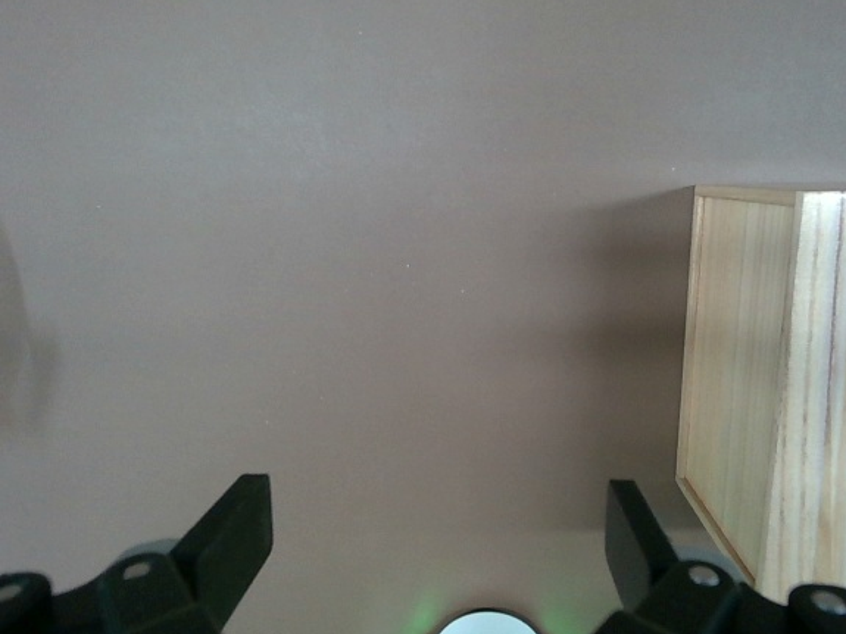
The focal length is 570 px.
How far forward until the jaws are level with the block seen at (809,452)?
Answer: 27.0 centimeters.
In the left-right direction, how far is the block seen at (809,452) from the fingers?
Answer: Right 27.0 centimeters.
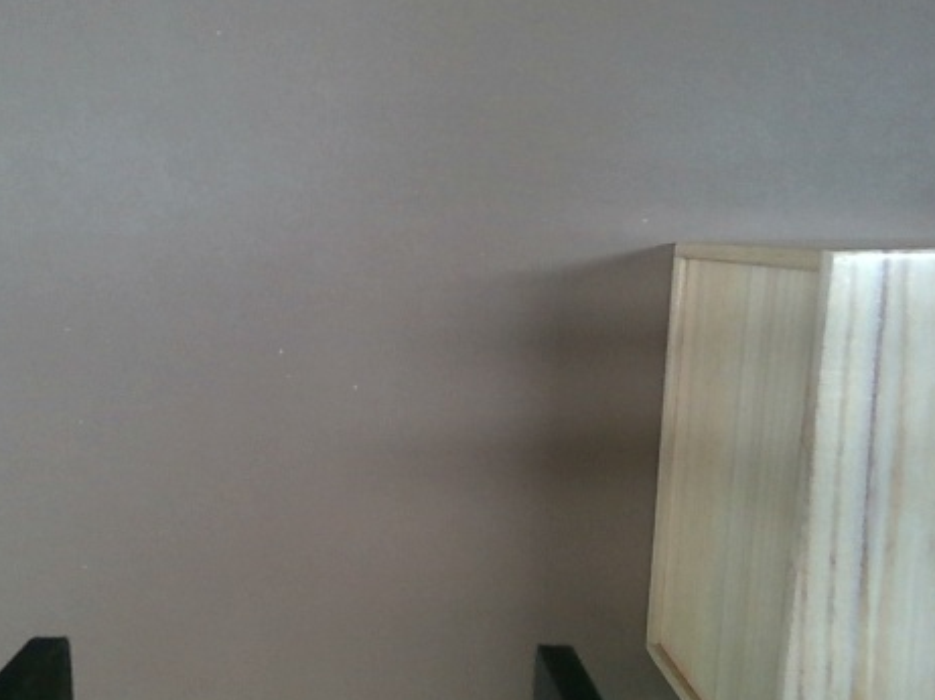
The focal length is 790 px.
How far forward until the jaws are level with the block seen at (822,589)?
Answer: 27.2 centimeters.
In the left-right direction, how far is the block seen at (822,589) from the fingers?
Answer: Right 27.5 centimeters.
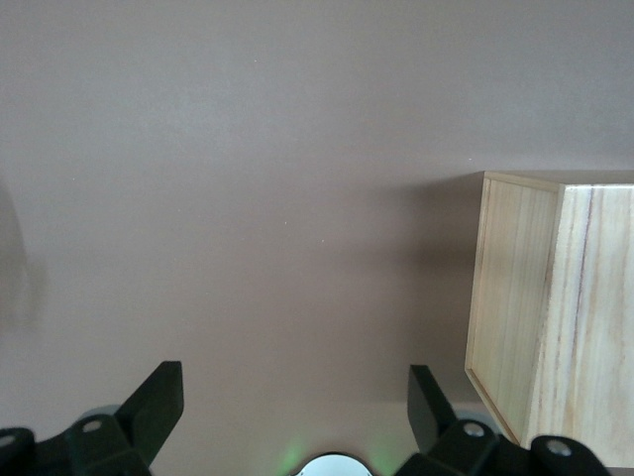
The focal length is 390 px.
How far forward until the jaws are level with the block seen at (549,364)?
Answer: 26.3 centimeters.
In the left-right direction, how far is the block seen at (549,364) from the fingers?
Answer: Right 27.1 centimeters.
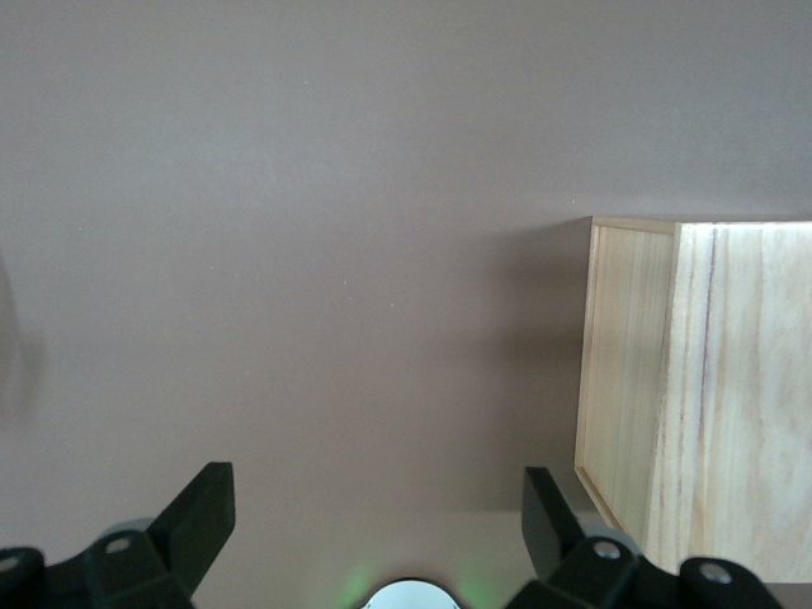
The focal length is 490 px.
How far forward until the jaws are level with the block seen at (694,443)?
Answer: 27.1 centimeters.
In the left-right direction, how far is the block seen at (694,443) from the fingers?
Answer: Right 26.7 centimeters.
